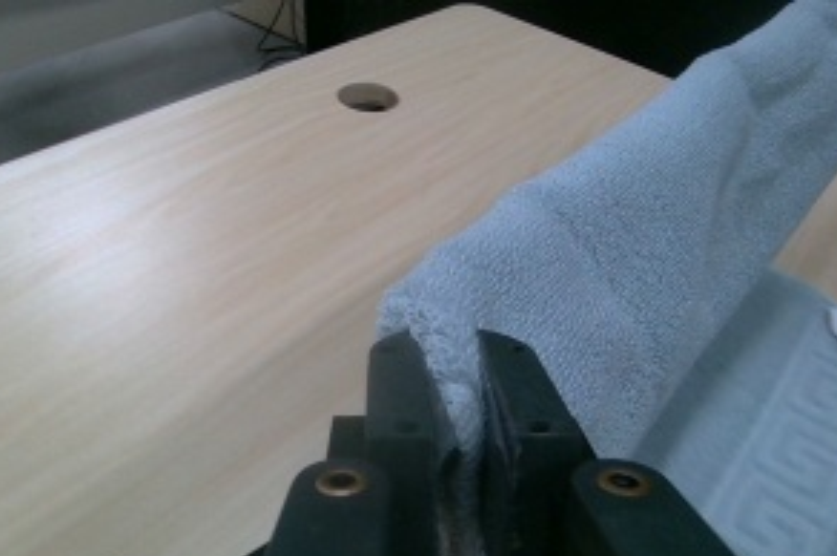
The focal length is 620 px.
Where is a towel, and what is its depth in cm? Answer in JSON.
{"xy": [611, 259], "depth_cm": 16.8}
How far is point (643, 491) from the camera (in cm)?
7.0
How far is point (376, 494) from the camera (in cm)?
7.0
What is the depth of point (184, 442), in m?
0.267
